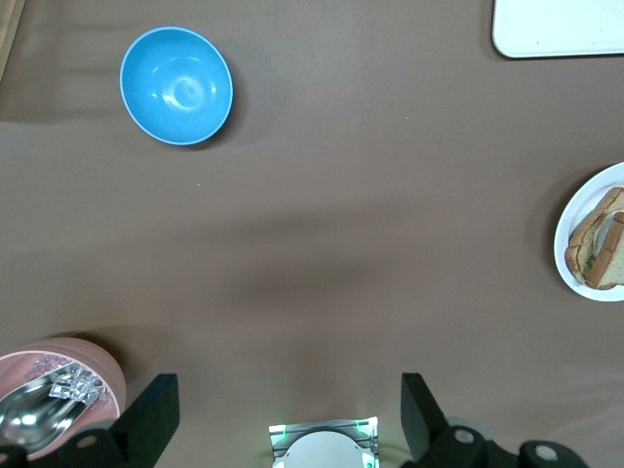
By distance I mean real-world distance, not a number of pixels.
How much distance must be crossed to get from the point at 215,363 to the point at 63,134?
1.346ft

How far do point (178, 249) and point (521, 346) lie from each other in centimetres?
59.2

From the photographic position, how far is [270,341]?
24.43 inches

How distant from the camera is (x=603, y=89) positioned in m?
0.536

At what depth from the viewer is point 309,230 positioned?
57.1 centimetres

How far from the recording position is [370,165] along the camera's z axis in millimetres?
548

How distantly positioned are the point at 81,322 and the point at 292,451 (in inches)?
16.44

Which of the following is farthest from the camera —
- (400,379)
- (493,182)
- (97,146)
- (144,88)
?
(400,379)

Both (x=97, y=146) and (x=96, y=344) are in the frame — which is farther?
(x=96, y=344)

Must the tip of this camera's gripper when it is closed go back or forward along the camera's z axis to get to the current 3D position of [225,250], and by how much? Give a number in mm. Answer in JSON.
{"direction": "forward", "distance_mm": 408}

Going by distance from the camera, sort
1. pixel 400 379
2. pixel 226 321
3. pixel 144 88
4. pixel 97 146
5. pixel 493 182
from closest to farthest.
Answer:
1. pixel 144 88
2. pixel 97 146
3. pixel 493 182
4. pixel 226 321
5. pixel 400 379

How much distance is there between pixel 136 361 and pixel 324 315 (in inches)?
12.57

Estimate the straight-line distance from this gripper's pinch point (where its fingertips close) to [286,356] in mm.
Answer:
486

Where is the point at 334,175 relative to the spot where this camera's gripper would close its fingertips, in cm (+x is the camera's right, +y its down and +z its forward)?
(3.9, -15.4, 38.5)

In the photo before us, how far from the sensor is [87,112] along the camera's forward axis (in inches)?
20.03

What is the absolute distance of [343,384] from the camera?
0.651 meters

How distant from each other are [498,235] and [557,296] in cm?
15.9

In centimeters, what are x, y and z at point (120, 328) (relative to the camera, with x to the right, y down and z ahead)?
(-31.1, 14.4, 60.0)

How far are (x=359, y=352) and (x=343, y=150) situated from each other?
0.333m

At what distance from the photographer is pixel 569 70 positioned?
0.527 m

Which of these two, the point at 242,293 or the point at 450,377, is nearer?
the point at 242,293

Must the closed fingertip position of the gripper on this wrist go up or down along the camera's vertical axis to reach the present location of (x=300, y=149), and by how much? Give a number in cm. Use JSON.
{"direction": "up", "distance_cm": 18.8}

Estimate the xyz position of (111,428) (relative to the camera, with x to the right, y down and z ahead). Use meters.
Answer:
(-0.062, 0.058, 0.113)

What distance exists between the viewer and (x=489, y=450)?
3.91 inches

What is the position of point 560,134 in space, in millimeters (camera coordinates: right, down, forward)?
(360, -153, 550)

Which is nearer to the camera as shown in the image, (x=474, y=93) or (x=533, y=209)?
(x=474, y=93)

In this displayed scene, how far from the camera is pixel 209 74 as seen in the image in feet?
1.613
